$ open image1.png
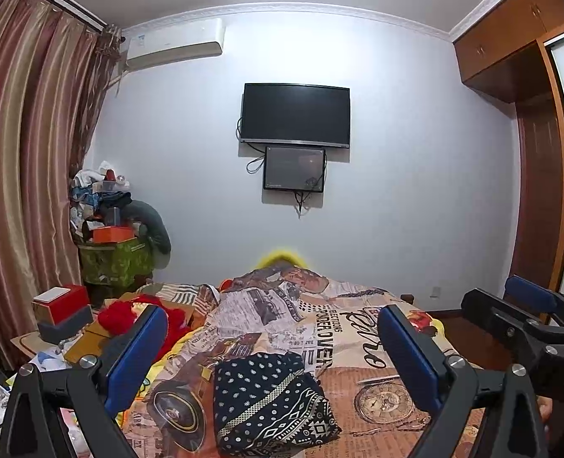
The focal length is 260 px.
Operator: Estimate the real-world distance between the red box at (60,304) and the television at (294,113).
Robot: about 171 cm
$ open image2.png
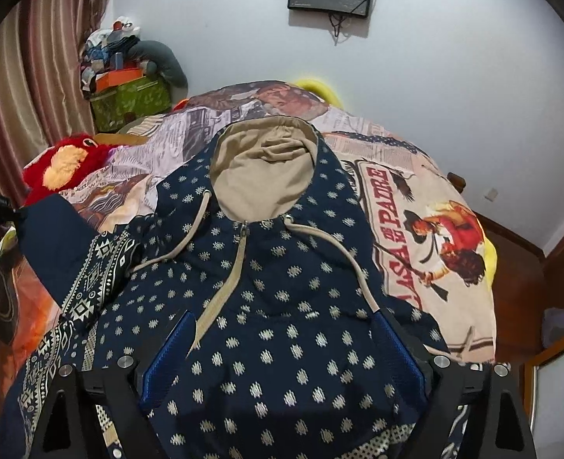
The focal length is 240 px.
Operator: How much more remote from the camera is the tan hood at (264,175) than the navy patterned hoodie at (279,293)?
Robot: about 11 cm
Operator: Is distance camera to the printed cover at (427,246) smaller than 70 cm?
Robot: yes
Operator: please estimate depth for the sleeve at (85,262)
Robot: about 27 cm
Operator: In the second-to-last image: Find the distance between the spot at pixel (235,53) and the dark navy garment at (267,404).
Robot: about 208 cm
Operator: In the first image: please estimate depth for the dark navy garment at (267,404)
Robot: about 38 cm
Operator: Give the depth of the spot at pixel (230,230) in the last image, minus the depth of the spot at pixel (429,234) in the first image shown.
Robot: -149 cm
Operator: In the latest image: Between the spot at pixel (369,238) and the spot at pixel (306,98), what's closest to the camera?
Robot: the spot at pixel (369,238)
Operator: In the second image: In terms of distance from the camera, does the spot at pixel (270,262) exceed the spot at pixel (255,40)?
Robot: no
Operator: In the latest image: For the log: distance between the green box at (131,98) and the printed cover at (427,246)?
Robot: about 160 cm
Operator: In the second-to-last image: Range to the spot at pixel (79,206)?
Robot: about 143 cm
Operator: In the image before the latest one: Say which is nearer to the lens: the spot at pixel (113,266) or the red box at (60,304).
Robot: the red box at (60,304)
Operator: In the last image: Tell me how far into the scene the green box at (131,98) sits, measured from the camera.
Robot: about 108 cm
